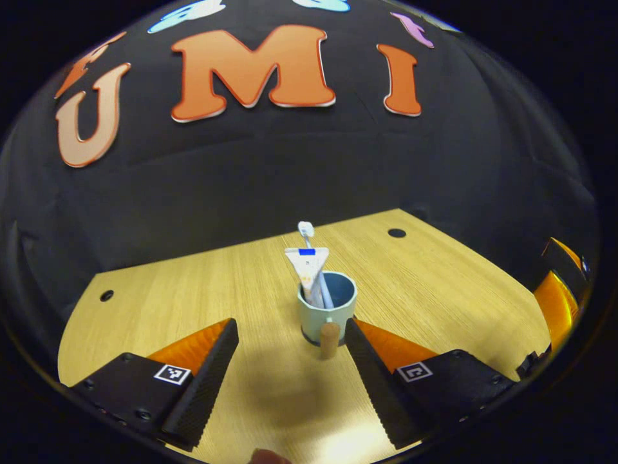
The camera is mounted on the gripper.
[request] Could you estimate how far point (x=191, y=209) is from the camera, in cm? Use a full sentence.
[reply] Along the camera's viewing axis, point (x=191, y=209) is 40.3 centimetres out.
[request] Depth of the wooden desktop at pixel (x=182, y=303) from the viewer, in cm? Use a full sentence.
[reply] The wooden desktop at pixel (x=182, y=303) appears at a camera distance of 33.7 centimetres.
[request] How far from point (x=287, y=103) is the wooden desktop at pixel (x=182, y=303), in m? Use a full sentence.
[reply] Between the wooden desktop at pixel (x=182, y=303) and point (x=287, y=103), the distance is 0.509 metres.
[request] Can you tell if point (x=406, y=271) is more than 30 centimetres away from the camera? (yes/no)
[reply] yes
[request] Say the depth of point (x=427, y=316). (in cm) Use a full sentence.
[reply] The estimated depth of point (x=427, y=316) from the camera is 28.3 centimetres.
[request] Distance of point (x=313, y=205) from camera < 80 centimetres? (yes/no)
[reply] yes
